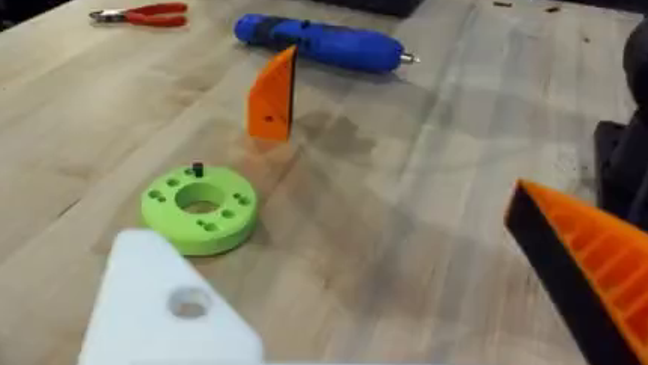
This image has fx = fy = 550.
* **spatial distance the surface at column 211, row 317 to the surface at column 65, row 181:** 36.7 cm
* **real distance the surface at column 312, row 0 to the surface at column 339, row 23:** 9.3 cm
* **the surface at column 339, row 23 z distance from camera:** 76.8 cm
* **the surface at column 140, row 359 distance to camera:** 11.5 cm
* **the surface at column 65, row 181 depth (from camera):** 44.1 cm
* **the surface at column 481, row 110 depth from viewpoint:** 59.9 cm
